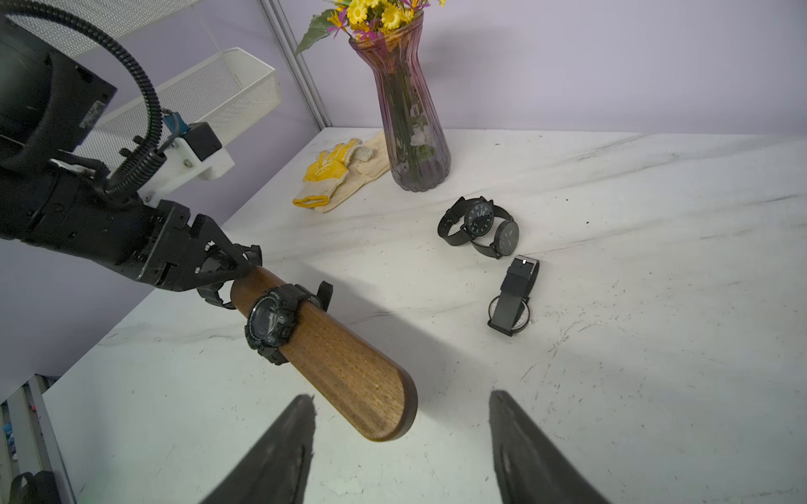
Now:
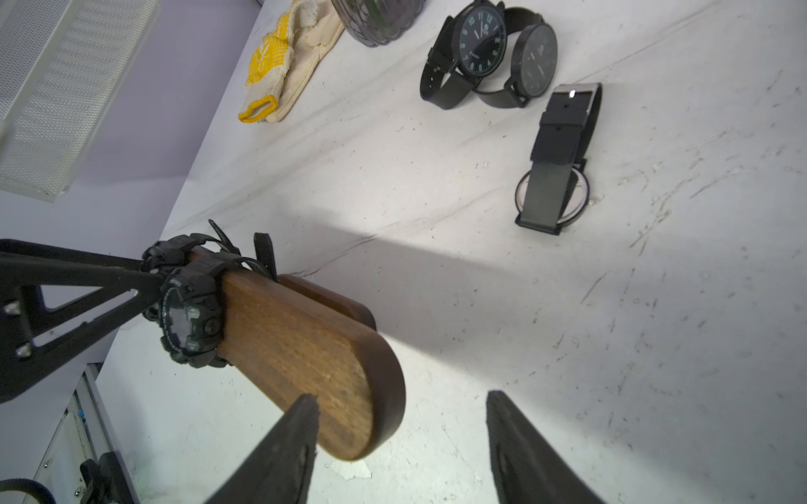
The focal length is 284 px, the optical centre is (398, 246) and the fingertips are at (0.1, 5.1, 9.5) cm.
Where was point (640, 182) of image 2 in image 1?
[555, 317]
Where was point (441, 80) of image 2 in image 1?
[450, 227]
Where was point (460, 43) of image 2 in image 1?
[469, 216]
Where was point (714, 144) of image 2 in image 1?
[590, 306]
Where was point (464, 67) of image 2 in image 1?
[468, 228]
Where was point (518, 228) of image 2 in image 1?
[488, 328]
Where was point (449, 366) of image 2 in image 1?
[434, 411]
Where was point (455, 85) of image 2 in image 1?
[461, 235]
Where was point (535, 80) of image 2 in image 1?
[506, 247]
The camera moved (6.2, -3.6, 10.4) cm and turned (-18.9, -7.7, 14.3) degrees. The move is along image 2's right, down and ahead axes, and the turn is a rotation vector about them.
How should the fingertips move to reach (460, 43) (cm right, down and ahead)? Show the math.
In image 1: (469, 216)
Lens distortion: small, but non-square pixels can throw off triangulation
Depth ≈ 19.0 cm
Right of the camera ≈ 4.2 cm
Down from the camera ≈ -12.7 cm
From the fingertips = (right, down, depth) - fingertips = (4.2, -12.7, 19.0) - (0.1, 5.1, 9.5) = (4.1, -17.8, 9.5) cm
Would the fingertips close on that exact spot? no
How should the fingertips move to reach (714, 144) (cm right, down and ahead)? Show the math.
In image 1: (590, 306)
Lens distortion: small
Without the rotation = (590, 306) rotated by (18.9, 7.7, -14.3) degrees = (653, 153)
Parallax in x = 653 - 714 = -61 px
Pixels from centre = 653 - 398 = 255 px
Depth = (focal length × move right - pixels from centre × move ahead) / parallax = (284 × 6.2 - 255 × 10.4) / (-61) = (1760.8 - 2652) / (-61) = -891.2 / (-61) = 14.6 cm
Right of the camera ≈ 16.4 cm
Down from the camera ≈ -4.9 cm
From the fingertips = (right, down, depth) - fingertips = (16.4, -4.9, 14.6) - (0.1, 5.1, 9.5) = (16.3, -10.0, 5.1) cm
Would the fingertips close on that exact spot? no
